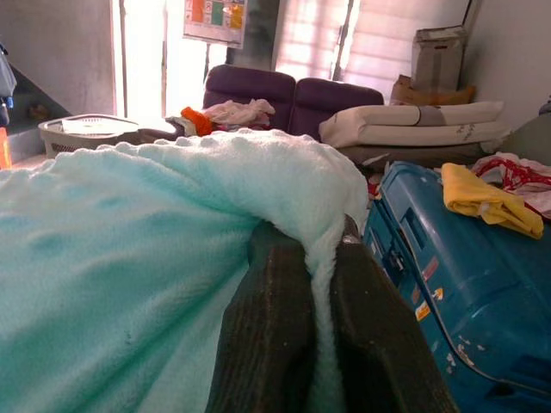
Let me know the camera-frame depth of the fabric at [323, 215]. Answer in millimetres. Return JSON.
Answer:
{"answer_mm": 80}
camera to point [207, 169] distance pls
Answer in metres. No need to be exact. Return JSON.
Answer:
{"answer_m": 0.11}
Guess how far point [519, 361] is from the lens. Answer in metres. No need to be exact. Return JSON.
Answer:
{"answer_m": 0.44}
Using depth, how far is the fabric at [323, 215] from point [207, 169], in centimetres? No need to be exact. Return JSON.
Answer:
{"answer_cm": 5}
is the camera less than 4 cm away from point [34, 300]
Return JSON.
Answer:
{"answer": false}
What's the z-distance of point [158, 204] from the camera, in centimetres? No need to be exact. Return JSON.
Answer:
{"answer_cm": 11}
